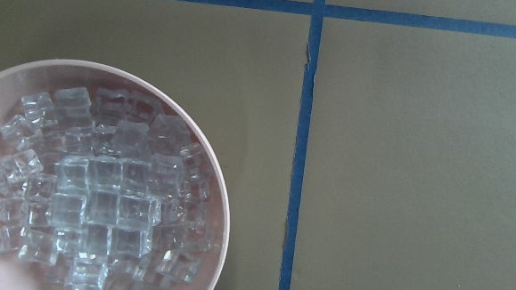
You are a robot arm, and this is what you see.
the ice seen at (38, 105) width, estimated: 0.9 inches
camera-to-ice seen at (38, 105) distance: 11.5 inches
